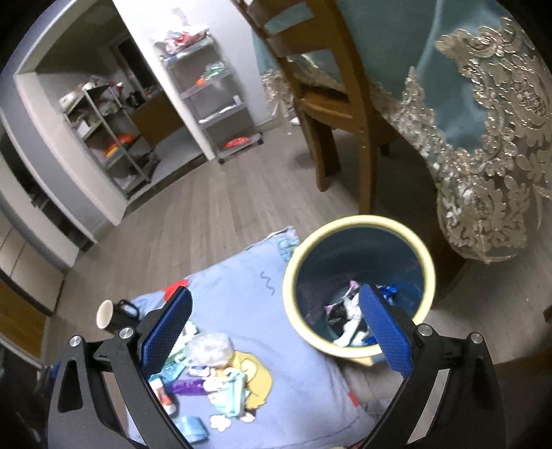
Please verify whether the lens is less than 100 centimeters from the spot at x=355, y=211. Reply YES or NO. YES.
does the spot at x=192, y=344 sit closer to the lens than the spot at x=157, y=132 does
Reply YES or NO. YES.
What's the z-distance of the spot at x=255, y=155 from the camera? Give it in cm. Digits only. 129.0
